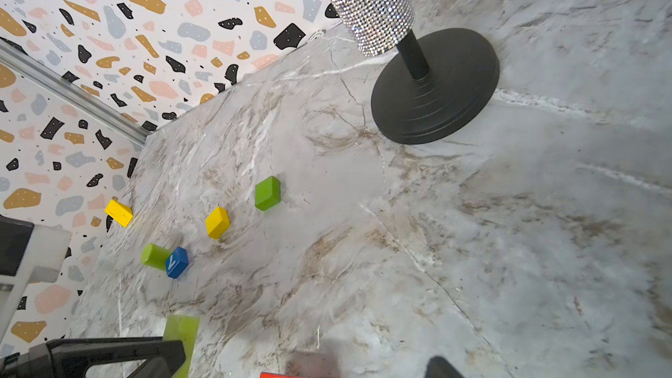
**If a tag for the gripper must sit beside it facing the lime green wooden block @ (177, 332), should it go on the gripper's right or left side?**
left

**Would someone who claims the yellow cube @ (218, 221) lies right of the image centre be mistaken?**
yes

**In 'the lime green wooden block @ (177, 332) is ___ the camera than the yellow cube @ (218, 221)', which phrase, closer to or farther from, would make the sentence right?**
closer to

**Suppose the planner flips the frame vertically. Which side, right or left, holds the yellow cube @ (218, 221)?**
left

